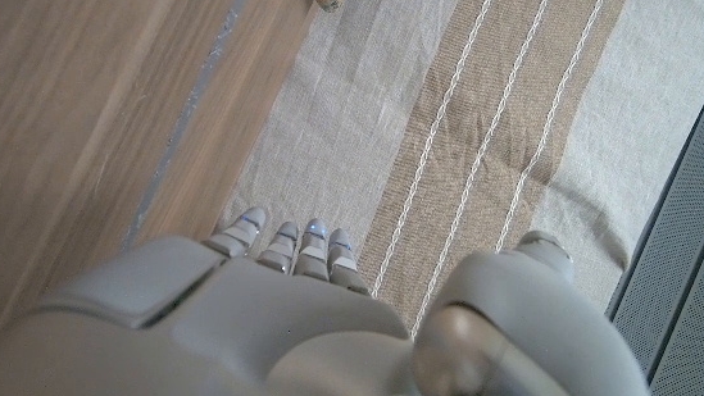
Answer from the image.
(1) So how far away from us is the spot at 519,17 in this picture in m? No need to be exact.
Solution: 0.57
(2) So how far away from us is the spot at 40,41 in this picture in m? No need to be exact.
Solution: 0.13
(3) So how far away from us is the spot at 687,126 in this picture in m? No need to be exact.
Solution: 0.62
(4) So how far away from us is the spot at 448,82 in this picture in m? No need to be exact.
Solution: 0.55
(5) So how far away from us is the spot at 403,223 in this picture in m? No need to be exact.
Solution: 0.55
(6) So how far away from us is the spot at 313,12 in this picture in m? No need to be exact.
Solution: 0.51
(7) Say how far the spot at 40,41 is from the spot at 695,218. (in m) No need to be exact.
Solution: 1.92
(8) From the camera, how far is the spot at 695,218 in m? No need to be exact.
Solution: 1.18
